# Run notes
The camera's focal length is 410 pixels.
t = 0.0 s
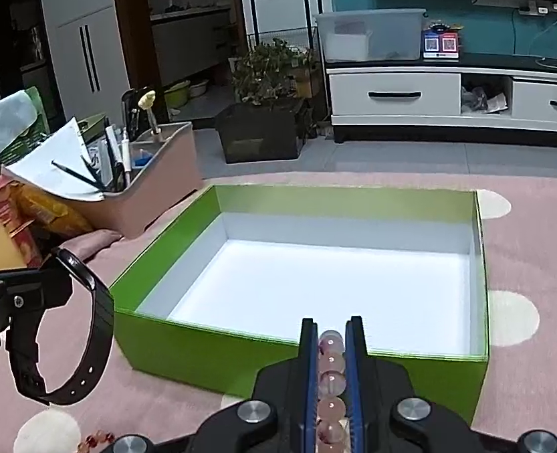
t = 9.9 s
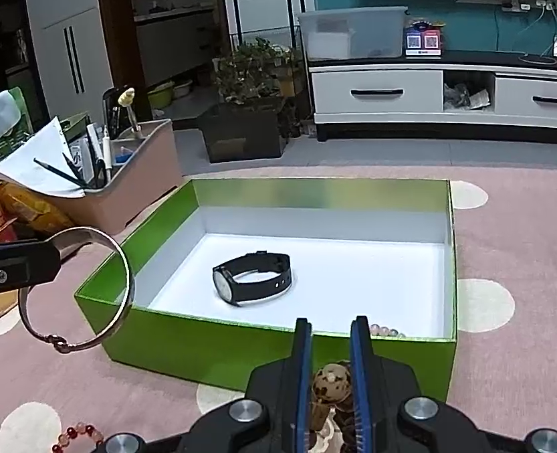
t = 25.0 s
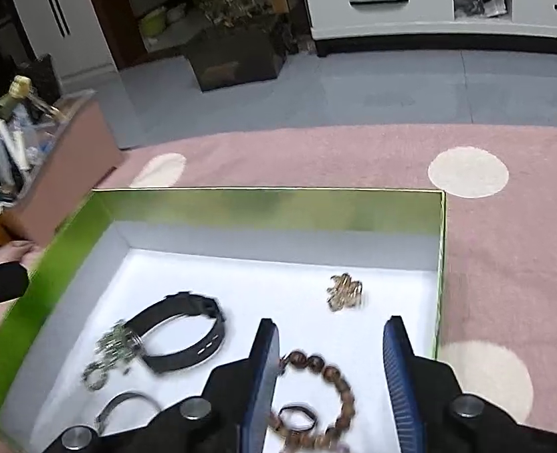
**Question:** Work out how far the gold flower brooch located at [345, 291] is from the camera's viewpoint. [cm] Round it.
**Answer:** I'd say 26 cm.

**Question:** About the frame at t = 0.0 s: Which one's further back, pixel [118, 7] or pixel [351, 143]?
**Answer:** The more distant is pixel [118, 7].

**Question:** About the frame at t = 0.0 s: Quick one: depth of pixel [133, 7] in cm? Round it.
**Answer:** That's 237 cm.

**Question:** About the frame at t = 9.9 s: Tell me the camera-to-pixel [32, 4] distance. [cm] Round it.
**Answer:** Somewhere near 237 cm.

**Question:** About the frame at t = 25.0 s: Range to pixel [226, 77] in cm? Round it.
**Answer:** Pixel [226, 77] sits about 169 cm away.

